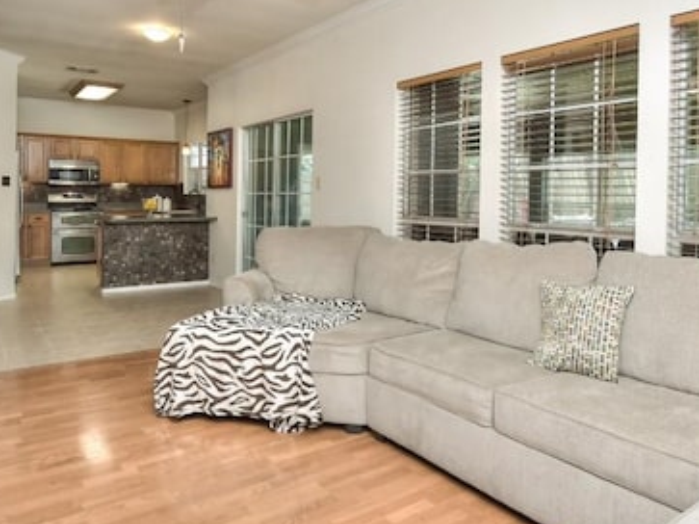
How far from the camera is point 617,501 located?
1.88 metres

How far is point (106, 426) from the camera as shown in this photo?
3.21 metres

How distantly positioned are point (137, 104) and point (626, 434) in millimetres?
9519

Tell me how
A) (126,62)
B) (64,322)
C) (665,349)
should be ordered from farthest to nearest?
(126,62) > (64,322) > (665,349)

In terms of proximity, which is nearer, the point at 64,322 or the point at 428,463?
the point at 428,463

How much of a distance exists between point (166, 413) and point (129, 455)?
44 cm

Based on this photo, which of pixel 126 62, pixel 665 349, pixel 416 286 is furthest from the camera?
pixel 126 62

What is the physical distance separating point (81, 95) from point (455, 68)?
659cm

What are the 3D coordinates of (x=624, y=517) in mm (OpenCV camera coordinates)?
(859, 786, 1862)

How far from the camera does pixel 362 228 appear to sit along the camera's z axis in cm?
423

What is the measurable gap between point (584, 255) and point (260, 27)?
3.68m

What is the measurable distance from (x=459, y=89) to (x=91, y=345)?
339 centimetres

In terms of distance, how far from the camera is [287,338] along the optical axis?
123 inches

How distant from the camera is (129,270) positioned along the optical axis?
714 centimetres

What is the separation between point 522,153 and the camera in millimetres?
3371

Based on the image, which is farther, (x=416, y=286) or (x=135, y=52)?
(x=135, y=52)

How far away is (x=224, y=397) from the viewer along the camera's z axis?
10.5 ft

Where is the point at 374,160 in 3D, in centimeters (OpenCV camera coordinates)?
(20, -79, 452)

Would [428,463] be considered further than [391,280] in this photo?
No

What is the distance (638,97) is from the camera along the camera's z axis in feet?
8.82

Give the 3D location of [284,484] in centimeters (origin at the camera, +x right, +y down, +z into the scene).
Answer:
(-26, 91, 257)

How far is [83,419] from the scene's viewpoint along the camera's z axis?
332 cm

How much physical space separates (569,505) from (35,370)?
3.53 m
